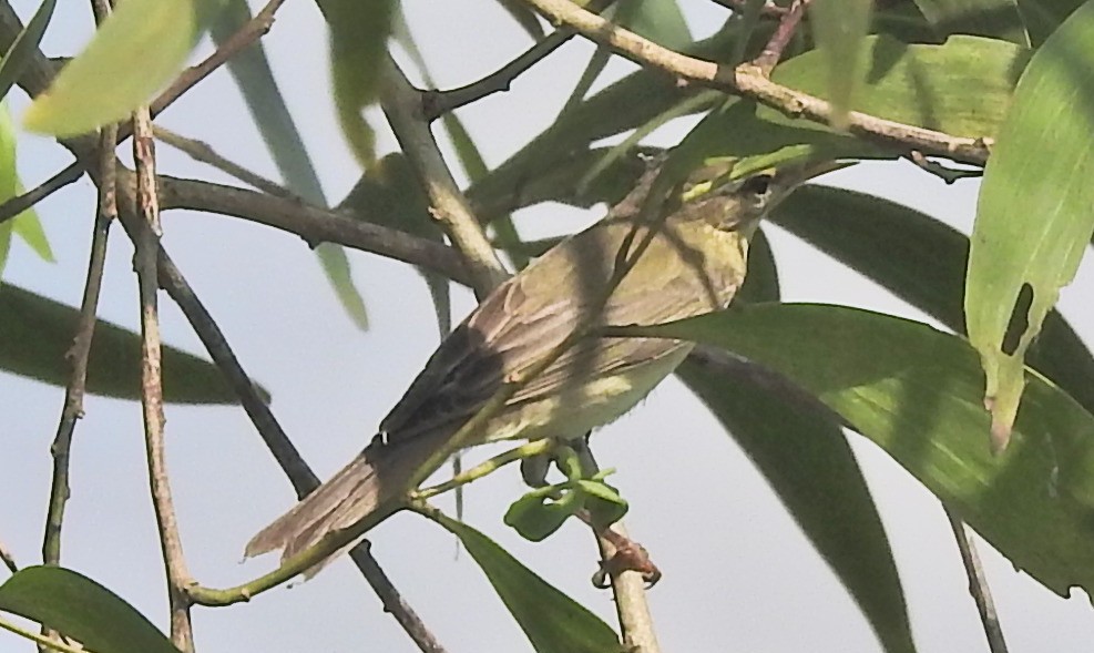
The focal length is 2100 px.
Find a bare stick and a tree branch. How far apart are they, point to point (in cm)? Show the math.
Bare stick: at (82, 348), depth ≈ 33.6 cm
Tree branch: at (155, 381), depth ≈ 33.4 cm
Difference across the image ≈ 1.3 cm
Depth difference = 33.6 - 33.4 = 0.2 cm
Total distance = √(difference across the image² + depth difference²) = √(1.3² + 0.2²) = 1.3 cm
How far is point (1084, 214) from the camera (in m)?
0.26
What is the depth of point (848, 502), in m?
0.44
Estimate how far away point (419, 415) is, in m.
0.45
